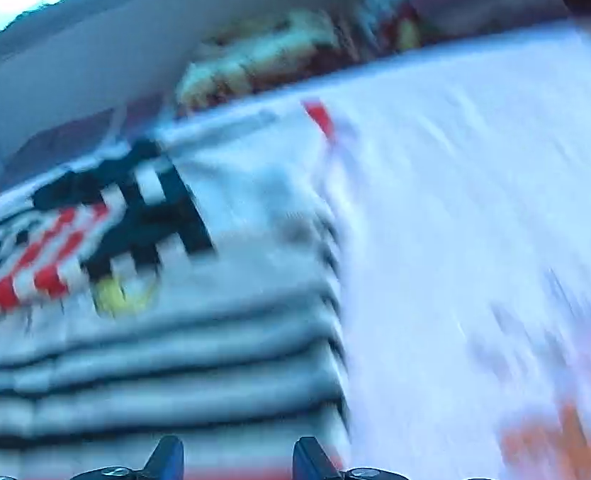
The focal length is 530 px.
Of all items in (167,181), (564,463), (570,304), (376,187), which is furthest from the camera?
(167,181)

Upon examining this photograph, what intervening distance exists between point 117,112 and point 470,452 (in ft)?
6.16

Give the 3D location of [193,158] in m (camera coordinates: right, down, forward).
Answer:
(-0.090, -0.074, 0.460)

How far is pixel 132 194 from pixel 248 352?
239 mm

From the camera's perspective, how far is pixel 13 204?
0.54 metres

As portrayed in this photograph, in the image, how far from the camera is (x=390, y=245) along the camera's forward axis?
302mm

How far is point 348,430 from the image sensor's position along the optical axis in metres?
0.20

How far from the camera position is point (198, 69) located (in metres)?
1.45

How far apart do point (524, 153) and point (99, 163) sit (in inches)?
16.43

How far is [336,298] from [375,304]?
0.067ft

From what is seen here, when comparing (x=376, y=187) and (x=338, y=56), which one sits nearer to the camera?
(x=376, y=187)

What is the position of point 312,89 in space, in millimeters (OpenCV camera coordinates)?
(20, -163, 551)

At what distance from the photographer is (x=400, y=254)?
0.962 feet

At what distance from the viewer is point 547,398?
19.5 centimetres

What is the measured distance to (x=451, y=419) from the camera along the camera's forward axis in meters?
0.20

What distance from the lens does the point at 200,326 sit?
0.28 meters

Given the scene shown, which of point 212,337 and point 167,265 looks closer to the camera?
point 212,337

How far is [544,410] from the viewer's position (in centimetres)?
19.0

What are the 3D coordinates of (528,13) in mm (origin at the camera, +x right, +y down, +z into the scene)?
(590, -584, 1147)

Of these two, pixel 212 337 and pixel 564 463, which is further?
pixel 212 337

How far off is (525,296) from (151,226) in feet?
0.86

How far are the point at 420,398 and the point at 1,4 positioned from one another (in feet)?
7.43

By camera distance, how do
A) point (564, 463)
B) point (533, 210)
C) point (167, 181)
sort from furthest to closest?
point (167, 181) → point (533, 210) → point (564, 463)
